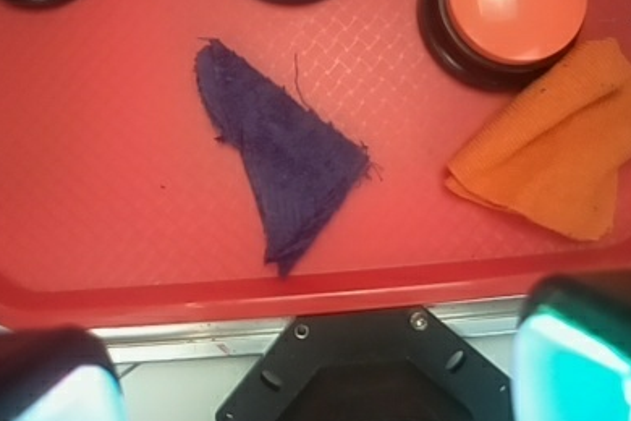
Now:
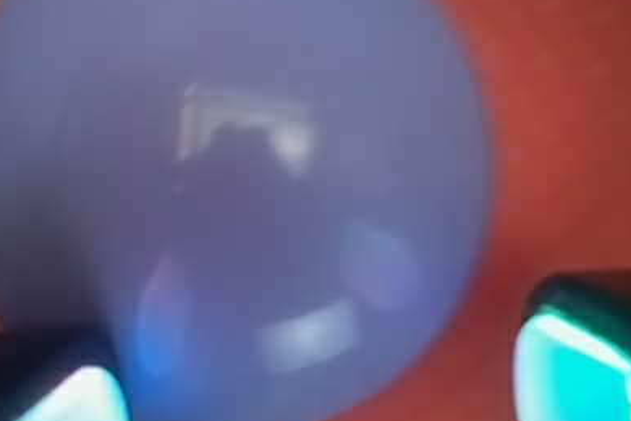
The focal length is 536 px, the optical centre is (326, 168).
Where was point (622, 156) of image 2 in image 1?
out of view
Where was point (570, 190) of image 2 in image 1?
out of view
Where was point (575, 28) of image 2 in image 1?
out of view
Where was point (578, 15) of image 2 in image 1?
out of view
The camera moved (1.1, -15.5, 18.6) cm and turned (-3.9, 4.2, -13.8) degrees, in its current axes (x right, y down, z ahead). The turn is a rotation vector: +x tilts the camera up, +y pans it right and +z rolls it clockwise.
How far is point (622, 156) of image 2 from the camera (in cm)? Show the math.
Same point in image 1: out of view, so can't triangulate
Depth ≈ 11.1 cm
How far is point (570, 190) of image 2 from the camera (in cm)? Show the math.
Same point in image 1: out of view, so can't triangulate
Depth ≈ 11.0 cm
